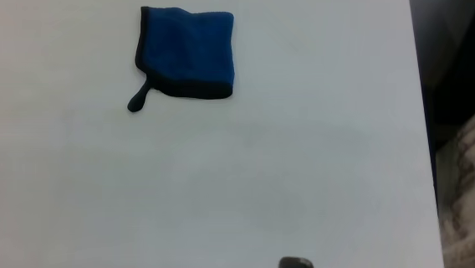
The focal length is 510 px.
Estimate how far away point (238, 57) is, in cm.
59.2
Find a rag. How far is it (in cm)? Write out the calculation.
Location: (186, 52)
Endpoints: (134, 59), (232, 62)
Apparent span = √((232 − 134)² + (62 − 59)²) = 98 px
True span ≈ 11.2 cm
Depth = focal length × true span / apparent span = 510 × 11.2 / 98 = 58.3 cm
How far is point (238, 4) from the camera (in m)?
0.631
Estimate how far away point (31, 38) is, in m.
0.606
